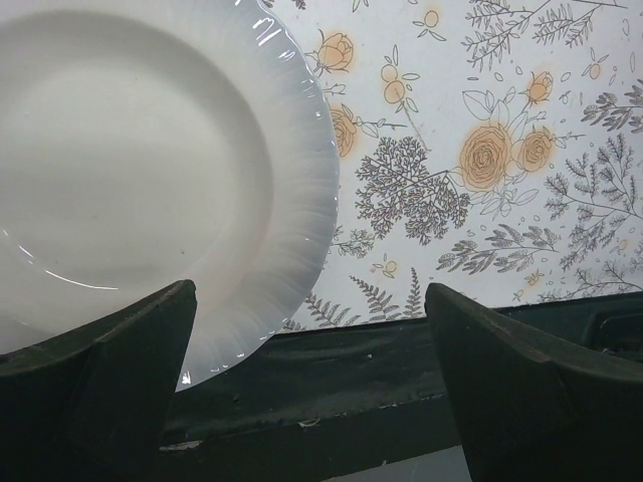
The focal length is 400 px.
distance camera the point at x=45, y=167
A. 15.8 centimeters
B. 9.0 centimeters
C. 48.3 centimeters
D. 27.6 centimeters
A

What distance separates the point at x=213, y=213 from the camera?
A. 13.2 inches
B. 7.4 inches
B

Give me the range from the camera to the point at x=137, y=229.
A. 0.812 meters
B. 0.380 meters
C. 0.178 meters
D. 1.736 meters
C

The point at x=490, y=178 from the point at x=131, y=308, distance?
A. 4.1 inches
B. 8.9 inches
B

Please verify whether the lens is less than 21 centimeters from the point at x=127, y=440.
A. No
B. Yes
B

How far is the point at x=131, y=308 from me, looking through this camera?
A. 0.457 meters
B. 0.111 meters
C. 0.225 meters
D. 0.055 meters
B

